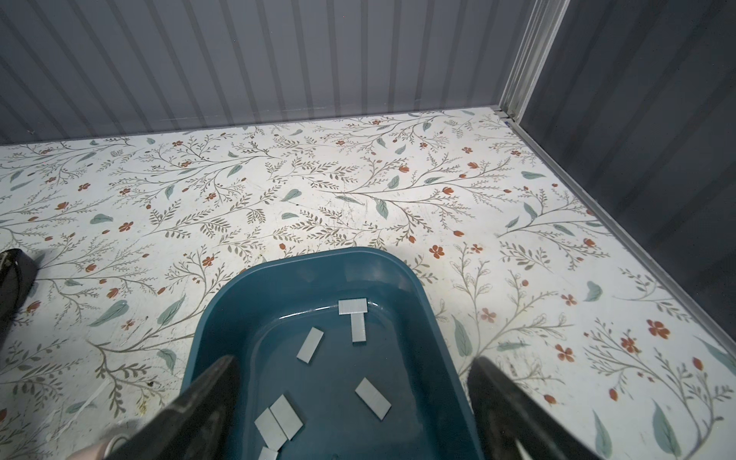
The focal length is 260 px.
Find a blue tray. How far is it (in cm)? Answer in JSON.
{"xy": [259, 318], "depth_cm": 22.9}
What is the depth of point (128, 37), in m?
0.43
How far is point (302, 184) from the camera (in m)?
0.38
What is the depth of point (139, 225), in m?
0.34
